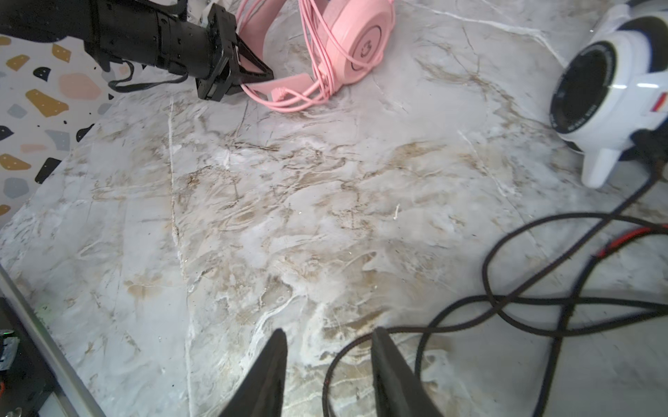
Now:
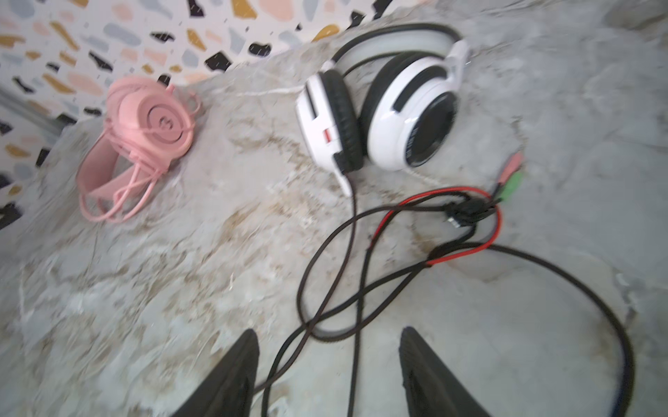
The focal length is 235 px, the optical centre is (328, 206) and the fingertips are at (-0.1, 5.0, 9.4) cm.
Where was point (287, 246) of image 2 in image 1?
[475, 206]
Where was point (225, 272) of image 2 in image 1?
[390, 199]
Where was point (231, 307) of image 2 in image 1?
[393, 237]
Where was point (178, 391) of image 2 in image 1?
[322, 285]
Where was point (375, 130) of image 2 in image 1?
out of view
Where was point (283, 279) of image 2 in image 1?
[464, 238]
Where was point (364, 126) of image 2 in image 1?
out of view
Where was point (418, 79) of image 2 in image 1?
out of view
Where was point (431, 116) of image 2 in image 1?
out of view
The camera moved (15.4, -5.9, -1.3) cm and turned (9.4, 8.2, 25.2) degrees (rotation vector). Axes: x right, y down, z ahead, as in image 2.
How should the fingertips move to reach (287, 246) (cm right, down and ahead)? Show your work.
In image 1: (475, 206)
Lens distortion: small
With the camera's turn undone = (475, 206) rotated by (-9.4, -8.2, -25.2) degrees = (427, 191)
Disparity in x = 427 - 287 = 140 px
Pixels from centre = 427 - 328 = 99 px
Depth = (focal length · move right - pixels from centre · move ahead) / disparity = (235 · 15.4 - 99 · (-1.3)) / 140 = (3619 - (-128.7)) / 140 = 3747.7 / 140 = 26.8 cm
Right of the camera ≈ -4.7 cm
Down from the camera ≈ 4.4 cm
Offset = (right, down, depth) - fingertips = (-4.7, 4.4, 26.8) - (-0.1, 5.0, 9.4) = (-4.6, -0.6, 17.4) cm
If I closed now, would that point be between the fingertips? no
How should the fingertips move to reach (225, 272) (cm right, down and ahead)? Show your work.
In image 1: (390, 199)
Lens distortion: small
With the camera's turn undone = (390, 199) rotated by (-9.4, -8.2, -25.2) degrees = (356, 218)
Disparity in x = 356 - 225 = 131 px
Pixels from centre = 356 - 328 = 28 px
Depth = (focal length · move right - pixels from centre · move ahead) / disparity = (235 · 15.4 - 28 · (-1.3)) / 131 = (3619 - (-36.4)) / 131 = 3655.4 / 131 = 27.9 cm
Right of the camera ≈ -12.2 cm
Down from the camera ≈ 7.4 cm
Offset = (right, down, depth) - fingertips = (-12.2, 7.4, 27.9) - (-0.1, 5.0, 9.4) = (-12.1, 2.4, 18.5) cm
If I closed now, would that point be between the fingertips? no
